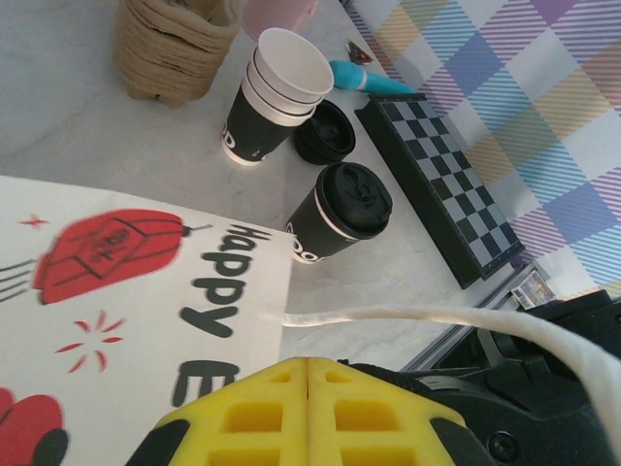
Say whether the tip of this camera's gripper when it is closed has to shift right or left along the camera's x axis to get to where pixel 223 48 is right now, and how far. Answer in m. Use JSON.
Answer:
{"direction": "left", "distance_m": 0.083}

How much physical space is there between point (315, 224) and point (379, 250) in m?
0.181

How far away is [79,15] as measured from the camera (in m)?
0.454

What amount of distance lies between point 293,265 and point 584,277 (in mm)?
594

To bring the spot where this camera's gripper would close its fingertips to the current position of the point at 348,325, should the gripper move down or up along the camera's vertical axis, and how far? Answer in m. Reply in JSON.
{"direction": "down", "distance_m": 0.074}

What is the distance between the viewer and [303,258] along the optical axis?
0.458 meters

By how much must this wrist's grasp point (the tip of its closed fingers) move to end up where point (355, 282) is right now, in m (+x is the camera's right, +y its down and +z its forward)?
(0.065, 0.027, 0.402)

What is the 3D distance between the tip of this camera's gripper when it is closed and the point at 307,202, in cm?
32.3

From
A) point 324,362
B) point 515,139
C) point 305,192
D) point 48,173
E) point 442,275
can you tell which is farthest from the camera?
point 515,139

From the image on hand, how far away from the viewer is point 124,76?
40.1cm

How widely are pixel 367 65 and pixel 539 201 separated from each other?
0.430 m

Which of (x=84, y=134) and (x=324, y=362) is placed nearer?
(x=324, y=362)

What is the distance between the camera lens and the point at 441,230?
61.0 cm

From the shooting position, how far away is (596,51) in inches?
24.22

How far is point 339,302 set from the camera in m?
0.465

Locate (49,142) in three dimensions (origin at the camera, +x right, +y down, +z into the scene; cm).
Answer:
(-24.9, -9.0, 36.8)

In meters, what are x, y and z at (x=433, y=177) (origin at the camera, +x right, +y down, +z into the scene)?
(0.214, -0.095, 0.633)

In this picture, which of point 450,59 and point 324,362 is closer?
point 324,362

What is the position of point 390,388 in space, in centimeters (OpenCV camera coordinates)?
(1.6, 3.0, 7.3)

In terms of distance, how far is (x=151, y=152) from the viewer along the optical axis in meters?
0.423

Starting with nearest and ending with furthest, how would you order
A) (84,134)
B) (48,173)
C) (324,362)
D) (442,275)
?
(324,362), (48,173), (84,134), (442,275)

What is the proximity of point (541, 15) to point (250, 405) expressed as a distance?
0.827 metres

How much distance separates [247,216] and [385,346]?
9.17 inches

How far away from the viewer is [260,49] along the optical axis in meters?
0.364

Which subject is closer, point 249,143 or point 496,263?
point 249,143

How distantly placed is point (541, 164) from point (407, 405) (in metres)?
0.789

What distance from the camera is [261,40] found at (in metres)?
0.371
